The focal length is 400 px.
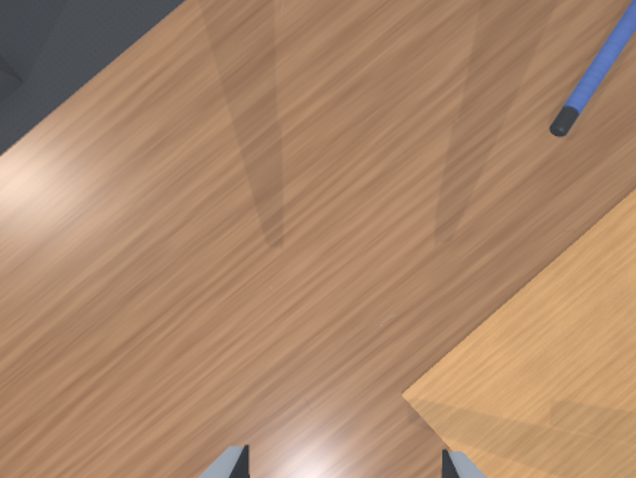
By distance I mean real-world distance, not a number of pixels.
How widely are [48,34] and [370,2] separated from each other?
1.27 meters

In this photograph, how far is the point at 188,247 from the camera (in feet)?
0.70

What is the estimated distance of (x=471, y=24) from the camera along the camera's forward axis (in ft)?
0.68

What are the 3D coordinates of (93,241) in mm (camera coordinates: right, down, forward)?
(-114, 3, 215)

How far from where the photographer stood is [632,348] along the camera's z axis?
7.97 inches

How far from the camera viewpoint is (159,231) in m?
0.21

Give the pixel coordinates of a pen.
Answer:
[623,31]

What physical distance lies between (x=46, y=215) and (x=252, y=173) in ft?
0.35

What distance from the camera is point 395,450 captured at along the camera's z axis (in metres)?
0.21

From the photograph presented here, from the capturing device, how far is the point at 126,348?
0.703 ft

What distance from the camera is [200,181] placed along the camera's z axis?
213 mm

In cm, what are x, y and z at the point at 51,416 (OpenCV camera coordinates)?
(-14.1, 9.5, 21.6)

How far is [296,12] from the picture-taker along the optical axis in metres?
0.21
